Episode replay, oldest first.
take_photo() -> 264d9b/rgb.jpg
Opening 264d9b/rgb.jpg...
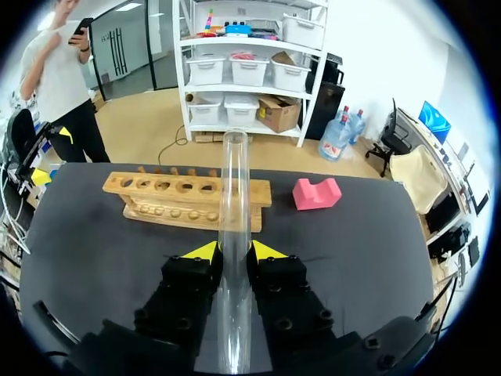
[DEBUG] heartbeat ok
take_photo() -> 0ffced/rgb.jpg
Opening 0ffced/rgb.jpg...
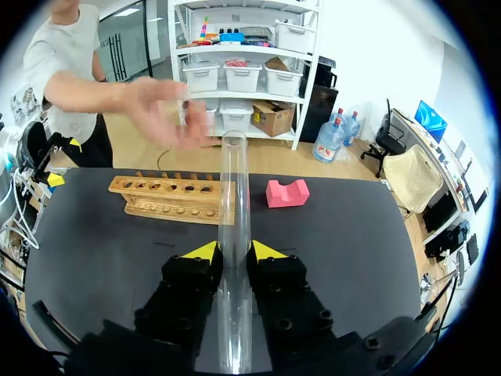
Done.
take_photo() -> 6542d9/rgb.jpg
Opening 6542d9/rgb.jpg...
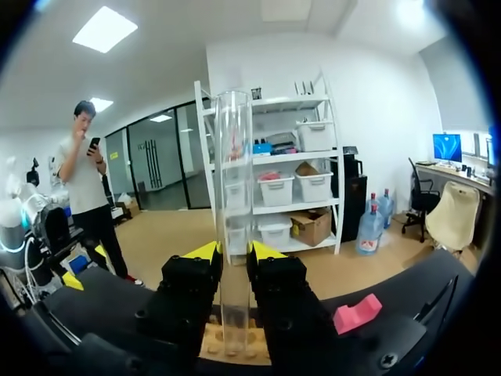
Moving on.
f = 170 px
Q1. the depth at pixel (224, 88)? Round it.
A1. ~66 inches.

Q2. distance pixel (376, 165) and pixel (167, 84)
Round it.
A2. ~145 inches.

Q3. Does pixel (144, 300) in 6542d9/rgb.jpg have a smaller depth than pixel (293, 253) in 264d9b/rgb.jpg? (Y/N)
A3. N.

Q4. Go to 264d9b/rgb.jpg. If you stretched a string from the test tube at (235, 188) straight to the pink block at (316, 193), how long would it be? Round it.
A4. ~8 inches.

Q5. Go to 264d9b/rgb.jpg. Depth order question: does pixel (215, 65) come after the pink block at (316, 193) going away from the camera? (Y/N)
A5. Y.

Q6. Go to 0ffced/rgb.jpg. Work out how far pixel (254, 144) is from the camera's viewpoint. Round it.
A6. ~67 inches.

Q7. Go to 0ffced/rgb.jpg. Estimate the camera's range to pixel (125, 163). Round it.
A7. ~60 inches.

